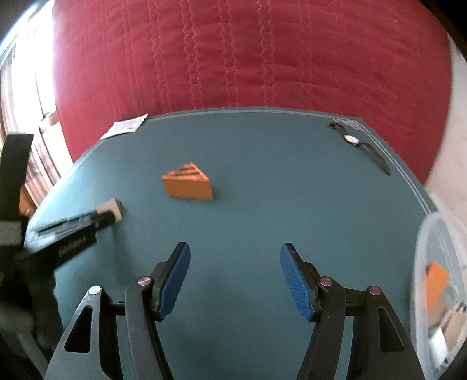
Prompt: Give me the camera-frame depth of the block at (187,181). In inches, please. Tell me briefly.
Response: Looks like 7.4 inches.

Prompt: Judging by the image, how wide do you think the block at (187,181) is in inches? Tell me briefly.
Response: Close to 1.5 inches.

